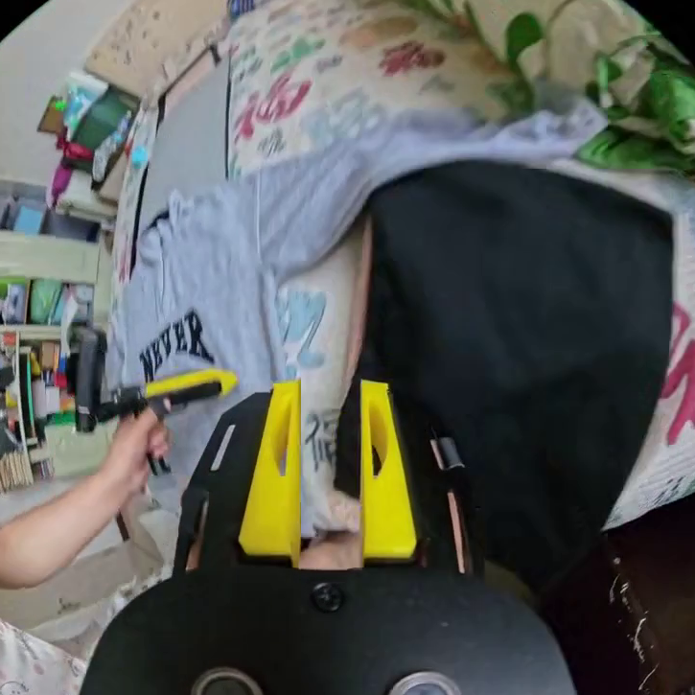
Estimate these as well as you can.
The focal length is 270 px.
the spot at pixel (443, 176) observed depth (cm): 21.8
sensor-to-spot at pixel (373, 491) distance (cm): 6.9
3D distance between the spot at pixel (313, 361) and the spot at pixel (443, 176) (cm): 24.5
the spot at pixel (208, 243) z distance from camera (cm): 43.0
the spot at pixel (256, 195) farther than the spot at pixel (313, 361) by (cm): 6.0
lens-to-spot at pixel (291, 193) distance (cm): 36.0
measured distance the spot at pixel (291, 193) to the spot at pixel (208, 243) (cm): 18.1
